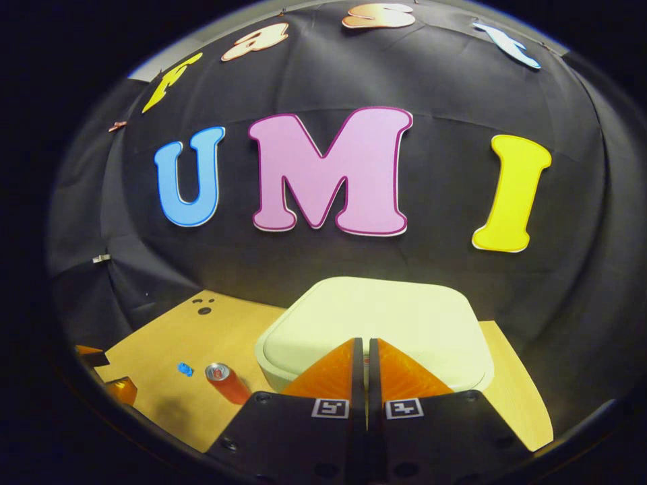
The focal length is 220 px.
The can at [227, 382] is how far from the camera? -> approximately 27 centimetres
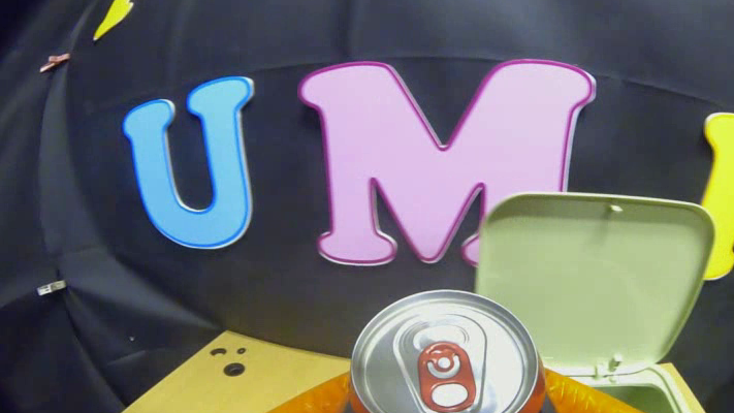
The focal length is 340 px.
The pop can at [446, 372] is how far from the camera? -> approximately 8 centimetres
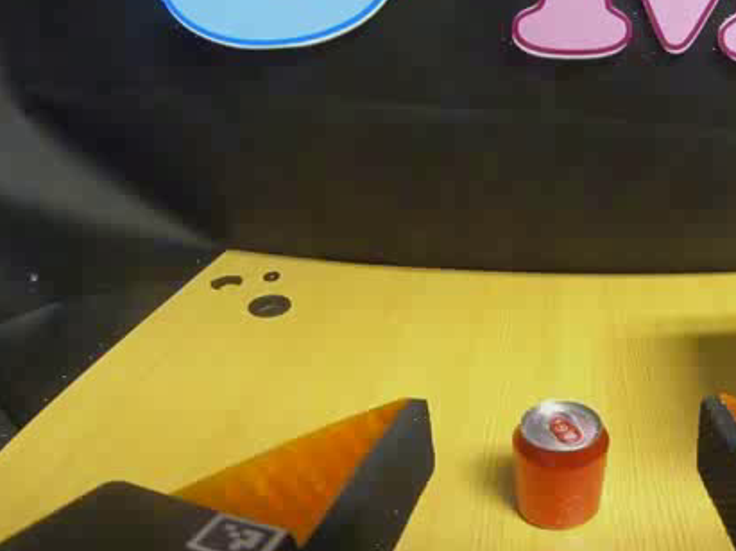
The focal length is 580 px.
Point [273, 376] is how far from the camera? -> approximately 59 centimetres
